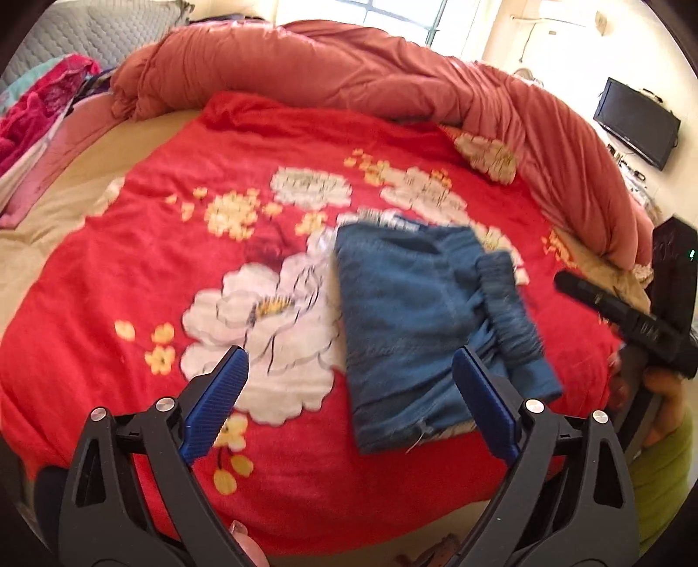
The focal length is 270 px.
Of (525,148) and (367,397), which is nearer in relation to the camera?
(367,397)

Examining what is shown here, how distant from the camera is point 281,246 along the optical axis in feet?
0.827

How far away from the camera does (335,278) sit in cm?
23.3

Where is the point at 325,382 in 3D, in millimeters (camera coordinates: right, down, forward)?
(-15, 65, 160)

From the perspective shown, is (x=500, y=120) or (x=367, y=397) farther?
(x=500, y=120)

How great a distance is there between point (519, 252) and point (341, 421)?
1.251 feet

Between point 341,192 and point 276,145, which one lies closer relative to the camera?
point 341,192

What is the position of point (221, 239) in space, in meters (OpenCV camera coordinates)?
(-0.124, -0.038, 0.242)

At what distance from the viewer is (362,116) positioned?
511 mm

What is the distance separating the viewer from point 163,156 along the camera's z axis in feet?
1.002

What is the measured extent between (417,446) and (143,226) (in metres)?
0.310

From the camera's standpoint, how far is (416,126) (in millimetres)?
560

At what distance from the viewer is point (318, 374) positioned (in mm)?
163

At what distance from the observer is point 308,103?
49.7 cm

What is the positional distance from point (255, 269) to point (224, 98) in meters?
0.484

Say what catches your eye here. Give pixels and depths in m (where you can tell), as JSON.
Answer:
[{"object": "rumpled salmon duvet", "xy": [393, 74], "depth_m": 0.521}, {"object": "black TV", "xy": [637, 122]}, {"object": "red flowered blanket", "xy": [218, 148], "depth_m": 0.364}, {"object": "gathered elastic waistband", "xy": [511, 314]}, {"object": "blue denim pants", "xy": [406, 314], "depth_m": 0.167}]

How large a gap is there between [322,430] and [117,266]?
0.217 m

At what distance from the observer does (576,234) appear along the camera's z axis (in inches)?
21.26
